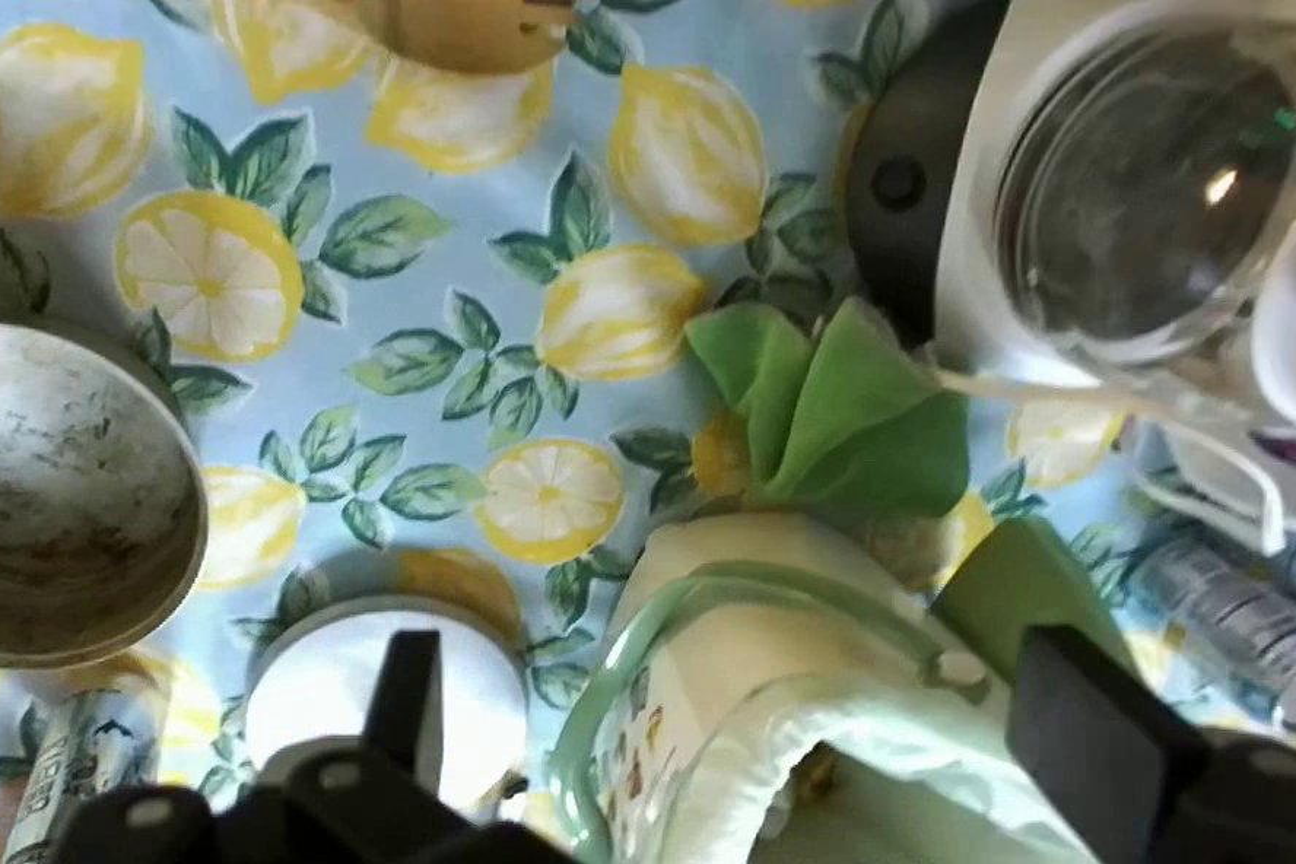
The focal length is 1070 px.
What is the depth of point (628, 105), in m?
0.463
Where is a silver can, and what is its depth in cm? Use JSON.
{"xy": [1267, 644], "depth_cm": 56.1}
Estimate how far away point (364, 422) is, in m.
0.514
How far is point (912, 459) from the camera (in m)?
0.541
